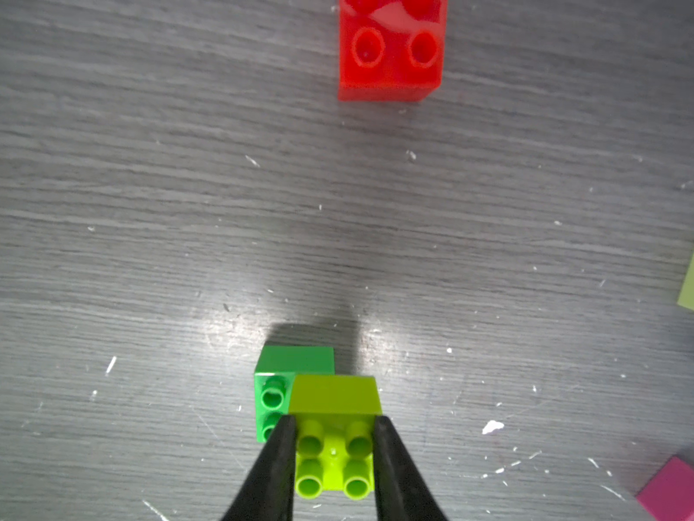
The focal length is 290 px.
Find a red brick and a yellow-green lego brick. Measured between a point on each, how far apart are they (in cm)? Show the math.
Red brick: pixel (391, 53), depth ≈ 8.8 cm
Yellow-green lego brick: pixel (335, 396), depth ≈ 10.0 cm
Difference in the image plane ≈ 10.3 cm
Depth difference = 10.0 − 8.8 = 1.2 cm
Straight-line distance = √(difference in the image plane² + depth difference²) = √(10.3² + 1.2²) = 10.4 cm
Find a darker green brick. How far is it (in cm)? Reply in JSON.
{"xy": [291, 361], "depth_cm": 12.1}
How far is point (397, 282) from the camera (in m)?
0.126
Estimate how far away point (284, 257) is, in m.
0.121
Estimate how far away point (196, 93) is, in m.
0.105
